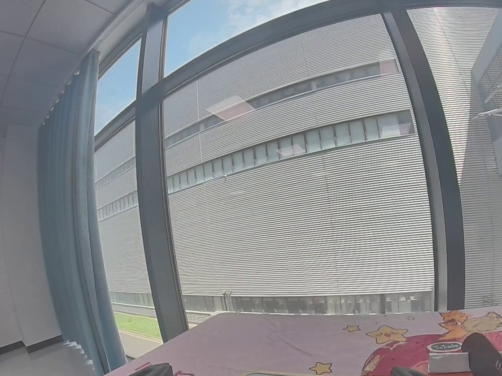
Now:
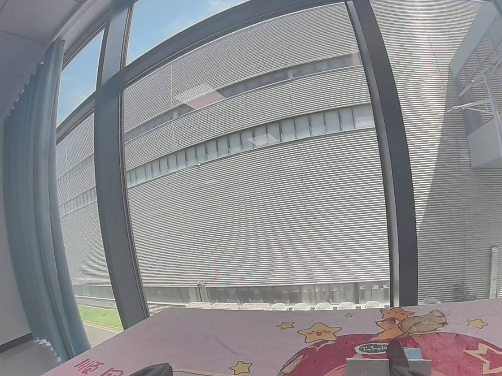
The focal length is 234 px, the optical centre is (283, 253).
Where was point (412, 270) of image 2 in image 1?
[459, 277]
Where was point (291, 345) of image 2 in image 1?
[364, 346]
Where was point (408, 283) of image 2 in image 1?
[455, 286]
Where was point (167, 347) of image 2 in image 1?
[233, 350]
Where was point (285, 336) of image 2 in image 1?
[355, 338]
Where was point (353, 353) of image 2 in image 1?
[428, 351]
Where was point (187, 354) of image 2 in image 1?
[260, 357]
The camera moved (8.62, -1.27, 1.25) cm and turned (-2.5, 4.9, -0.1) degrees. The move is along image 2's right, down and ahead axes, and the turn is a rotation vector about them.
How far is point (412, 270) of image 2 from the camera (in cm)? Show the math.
Same point in image 1: (459, 277)
Lens distortion: too large to triangulate
Depth by eye ≈ 56.1 cm
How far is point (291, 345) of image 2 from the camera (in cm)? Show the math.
Same point in image 1: (364, 346)
Lens distortion: too large to triangulate
Depth by eye ≈ 34.8 cm
